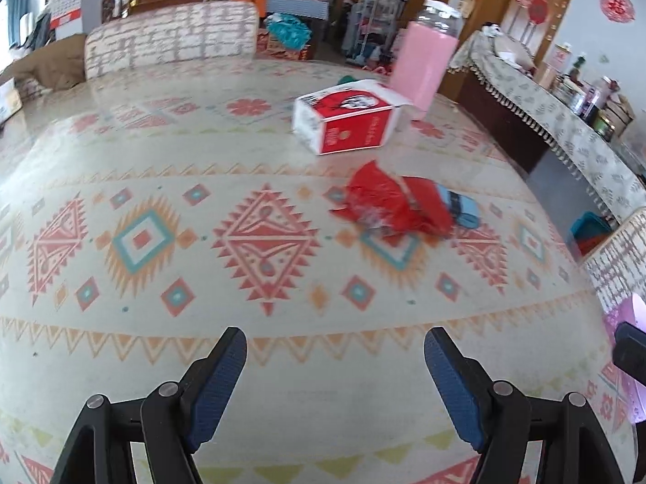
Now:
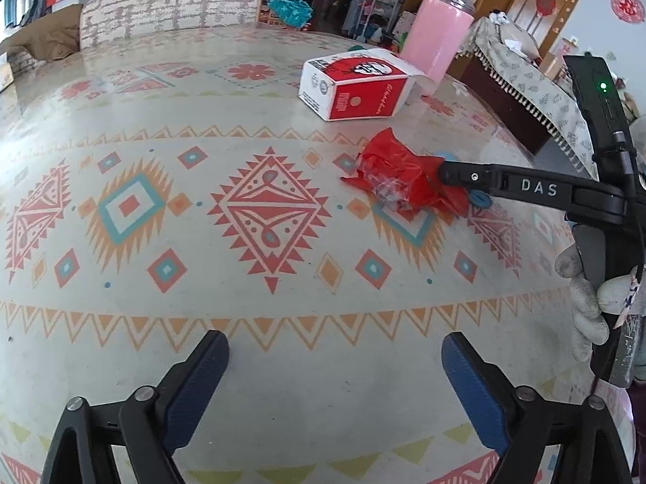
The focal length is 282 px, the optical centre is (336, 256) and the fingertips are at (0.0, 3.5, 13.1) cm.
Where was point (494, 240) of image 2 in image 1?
[479, 260]
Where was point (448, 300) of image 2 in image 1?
[429, 319]
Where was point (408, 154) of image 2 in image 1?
[391, 183]
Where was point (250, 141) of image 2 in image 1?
[248, 178]
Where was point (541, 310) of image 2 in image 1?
[527, 323]
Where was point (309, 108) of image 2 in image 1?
[302, 143]
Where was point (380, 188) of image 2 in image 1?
[366, 217]
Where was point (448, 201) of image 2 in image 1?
[432, 225]
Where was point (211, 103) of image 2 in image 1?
[212, 141]
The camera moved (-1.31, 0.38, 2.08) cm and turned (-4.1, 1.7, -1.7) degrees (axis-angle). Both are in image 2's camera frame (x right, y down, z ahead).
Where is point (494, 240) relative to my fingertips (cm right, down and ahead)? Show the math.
Same point in image 1: (479, 260)
Lens distortion: too large to triangulate
Depth by eye: about 20.8 cm
Right of the camera: about 13.2 cm
Down from the camera: about -1.3 cm
From the fingertips = (right, down, depth) - fingertips = (13.2, -1.3, 20.8) - (0.0, 3.5, 13.1) = (13.2, -4.8, 7.7) cm
Between the fingers? no
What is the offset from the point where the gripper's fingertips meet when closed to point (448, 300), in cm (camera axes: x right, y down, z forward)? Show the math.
Same point in image 1: (429, 319)
Lens distortion: small
Corrected for the turn = (429, 319) rotated by (4.1, -1.7, 1.7) degrees = (417, 300)
Disparity in x = 417 - 448 = -31 px
Pixels from centre = 417 - 336 = 81 px
Depth = (focal length * move right - pixels from centre * move ahead) / disparity = (282 * (-1.31) - 81 * 2.08) / (-31) = (-369.42 - 168.48) / (-31) = -537.9 / (-31) = 17.4 cm
Right of the camera: about 7.4 cm
Down from the camera: about 2.9 cm
From the fingertips = (right, down, depth) - fingertips = (7.4, 2.9, 17.4) - (0.0, 3.5, 13.1) = (7.4, -0.6, 4.3) cm
Between the fingers? no
